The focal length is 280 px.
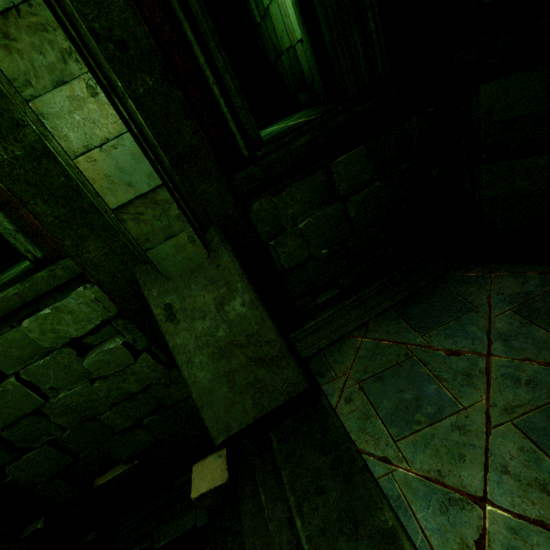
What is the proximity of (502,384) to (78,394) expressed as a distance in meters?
4.16

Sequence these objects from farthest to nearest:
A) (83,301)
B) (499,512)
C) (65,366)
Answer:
(65,366) → (83,301) → (499,512)

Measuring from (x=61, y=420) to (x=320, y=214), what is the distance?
3748 millimetres

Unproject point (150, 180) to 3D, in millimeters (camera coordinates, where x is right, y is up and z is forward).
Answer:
(-1016, 770, 2250)

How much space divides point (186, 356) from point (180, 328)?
0.25 meters

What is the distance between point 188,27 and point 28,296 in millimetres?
2791

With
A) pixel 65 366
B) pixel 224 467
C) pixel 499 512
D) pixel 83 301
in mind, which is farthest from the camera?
pixel 224 467

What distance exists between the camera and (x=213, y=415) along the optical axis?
7.66 ft

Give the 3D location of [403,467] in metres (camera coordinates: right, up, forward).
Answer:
(1.00, -1.51, 2.15)

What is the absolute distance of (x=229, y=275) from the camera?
2598mm

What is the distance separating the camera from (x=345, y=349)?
10.8 ft

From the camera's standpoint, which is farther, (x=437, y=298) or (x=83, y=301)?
(x=437, y=298)

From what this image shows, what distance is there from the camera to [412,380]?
8.73 ft

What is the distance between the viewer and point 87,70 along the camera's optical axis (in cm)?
188

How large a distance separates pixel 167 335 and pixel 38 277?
51.4 inches

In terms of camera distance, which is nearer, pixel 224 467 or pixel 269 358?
pixel 269 358

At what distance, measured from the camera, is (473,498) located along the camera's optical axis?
1857 mm

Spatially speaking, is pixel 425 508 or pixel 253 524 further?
pixel 253 524

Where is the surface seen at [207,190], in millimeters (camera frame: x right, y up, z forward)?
(-634, 796, 2586)

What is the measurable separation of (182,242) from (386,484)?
259 cm

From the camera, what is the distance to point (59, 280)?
2.58m

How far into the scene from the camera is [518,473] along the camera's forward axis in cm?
186

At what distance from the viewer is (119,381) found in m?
3.09
